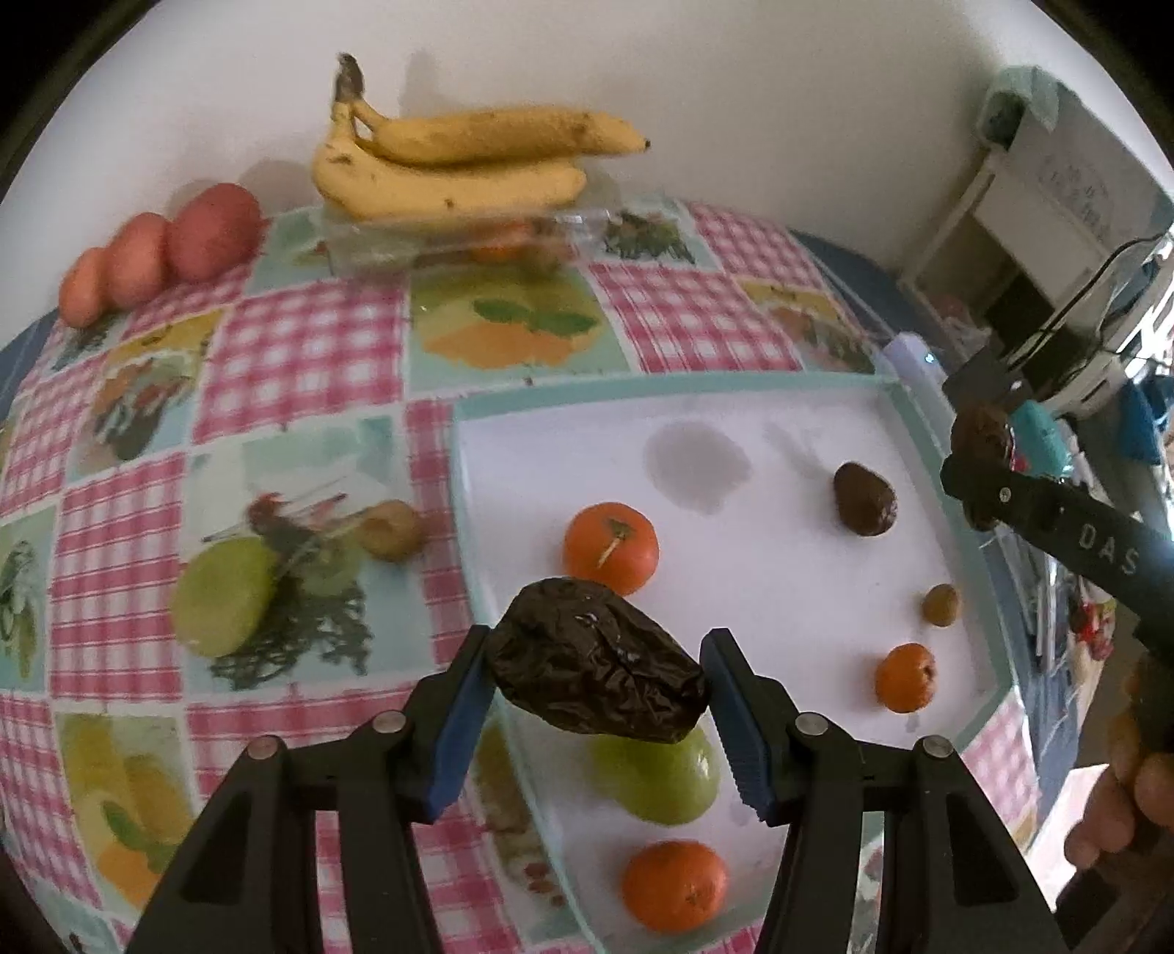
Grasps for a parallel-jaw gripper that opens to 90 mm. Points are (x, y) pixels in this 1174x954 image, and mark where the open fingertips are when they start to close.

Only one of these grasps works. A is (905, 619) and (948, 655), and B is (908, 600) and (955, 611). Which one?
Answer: B

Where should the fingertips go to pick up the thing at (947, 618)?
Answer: [[925, 572], [940, 645]]

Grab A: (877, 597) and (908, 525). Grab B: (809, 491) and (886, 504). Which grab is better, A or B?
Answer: B

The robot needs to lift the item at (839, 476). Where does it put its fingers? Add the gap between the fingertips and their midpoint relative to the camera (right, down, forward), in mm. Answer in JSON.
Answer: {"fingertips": [[800, 494], [897, 540]], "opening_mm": 77, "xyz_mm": [143, 2, 219]}

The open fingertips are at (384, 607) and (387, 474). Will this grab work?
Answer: Yes

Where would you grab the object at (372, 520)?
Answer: [[397, 581], [400, 495]]

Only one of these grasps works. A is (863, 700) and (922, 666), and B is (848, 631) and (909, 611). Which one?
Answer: A

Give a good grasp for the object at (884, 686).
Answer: [[894, 622], [902, 736]]

